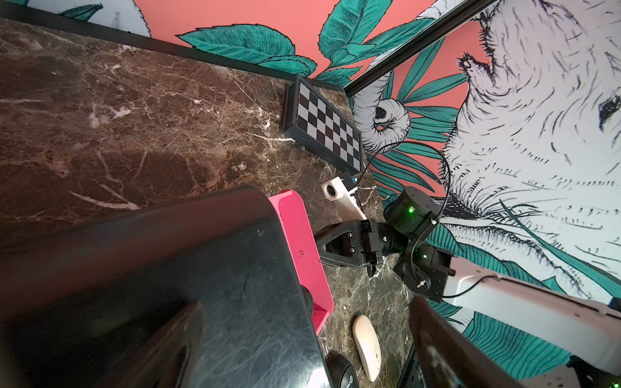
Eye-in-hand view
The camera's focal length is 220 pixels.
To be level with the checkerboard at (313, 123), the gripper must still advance 411 millimetres.
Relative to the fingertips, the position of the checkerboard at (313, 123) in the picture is higher.
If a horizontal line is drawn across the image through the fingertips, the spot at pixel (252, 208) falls above it.
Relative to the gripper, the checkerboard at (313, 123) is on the right.
